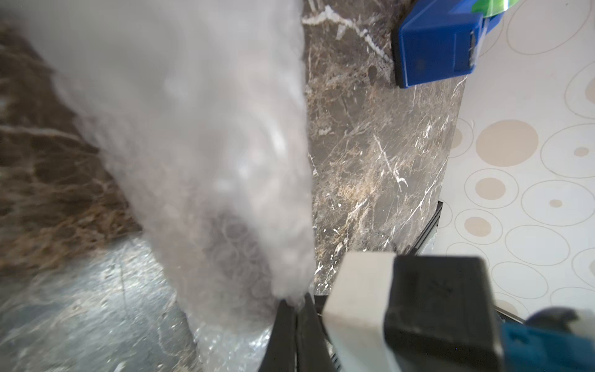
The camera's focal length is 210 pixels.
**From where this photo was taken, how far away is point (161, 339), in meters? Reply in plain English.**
The distance from the camera to point (161, 339) is 0.118 m.

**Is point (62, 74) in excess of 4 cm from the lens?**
yes

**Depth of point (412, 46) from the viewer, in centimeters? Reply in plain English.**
The camera is separated from point (412, 46) by 20.2 cm.

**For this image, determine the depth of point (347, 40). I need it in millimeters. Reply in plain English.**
Point (347, 40) appears at a camera distance of 163 mm.

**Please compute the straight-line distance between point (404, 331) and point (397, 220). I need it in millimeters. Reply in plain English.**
The 3D distance between point (404, 331) and point (397, 220) comes to 350 mm.

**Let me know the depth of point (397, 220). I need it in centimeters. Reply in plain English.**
Looking through the camera, point (397, 220) is about 36.6 cm away.

